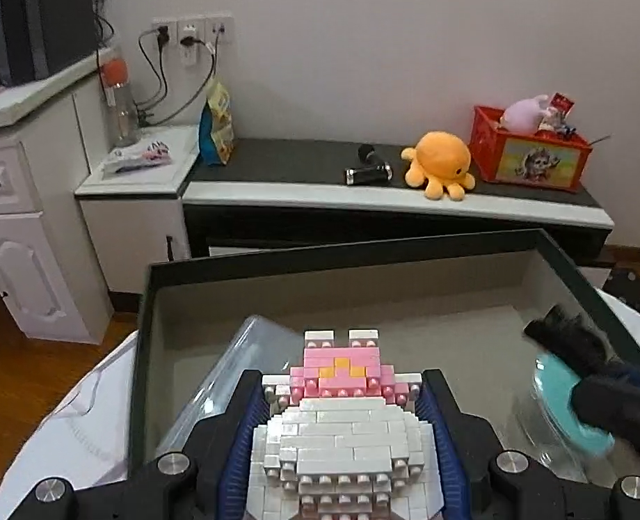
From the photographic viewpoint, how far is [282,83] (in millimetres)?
1199

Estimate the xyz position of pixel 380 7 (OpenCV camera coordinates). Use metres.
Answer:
(0.162, -0.713, 1.051)

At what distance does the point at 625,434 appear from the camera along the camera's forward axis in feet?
0.340

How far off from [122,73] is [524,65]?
1205 millimetres

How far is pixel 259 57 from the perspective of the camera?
3.772 ft

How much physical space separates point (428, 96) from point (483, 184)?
0.329 meters

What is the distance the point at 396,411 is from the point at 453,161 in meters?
1.022

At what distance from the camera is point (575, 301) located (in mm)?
259

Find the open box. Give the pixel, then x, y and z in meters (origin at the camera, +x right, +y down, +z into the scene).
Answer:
[348, 259], at (0.018, 0.000, 0.275)

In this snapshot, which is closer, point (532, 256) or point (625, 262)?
point (532, 256)

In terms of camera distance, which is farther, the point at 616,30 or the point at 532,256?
the point at 616,30

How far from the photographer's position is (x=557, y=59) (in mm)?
1100

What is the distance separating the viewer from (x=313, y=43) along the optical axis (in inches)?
44.23

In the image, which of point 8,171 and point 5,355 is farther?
point 5,355

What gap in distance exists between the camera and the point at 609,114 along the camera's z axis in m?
1.189

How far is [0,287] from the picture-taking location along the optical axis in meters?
0.986

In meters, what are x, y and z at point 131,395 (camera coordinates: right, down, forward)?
(-0.089, 0.062, 0.179)

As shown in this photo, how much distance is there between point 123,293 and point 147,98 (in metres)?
0.607
